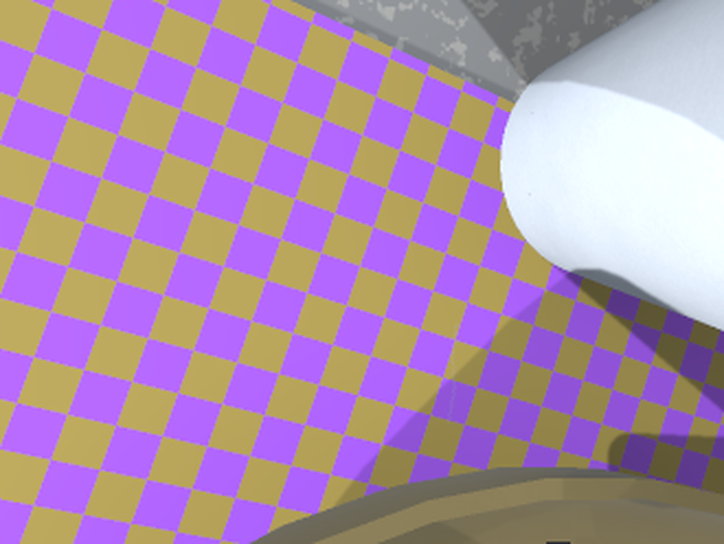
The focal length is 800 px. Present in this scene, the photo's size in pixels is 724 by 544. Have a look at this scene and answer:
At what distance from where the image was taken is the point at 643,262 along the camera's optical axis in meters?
0.124

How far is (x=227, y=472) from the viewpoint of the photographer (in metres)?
0.167

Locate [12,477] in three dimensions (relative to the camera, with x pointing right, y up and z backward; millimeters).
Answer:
(-62, -37, -157)

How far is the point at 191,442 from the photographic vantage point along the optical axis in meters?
0.165

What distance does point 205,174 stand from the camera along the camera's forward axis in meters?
0.161

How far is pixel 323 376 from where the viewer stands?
170 mm

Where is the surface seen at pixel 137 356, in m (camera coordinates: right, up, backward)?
(-0.042, -0.016, -0.161)

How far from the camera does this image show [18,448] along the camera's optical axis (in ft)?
0.516

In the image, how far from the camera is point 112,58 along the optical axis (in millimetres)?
155

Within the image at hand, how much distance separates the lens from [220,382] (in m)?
0.165

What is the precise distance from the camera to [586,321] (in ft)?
0.607
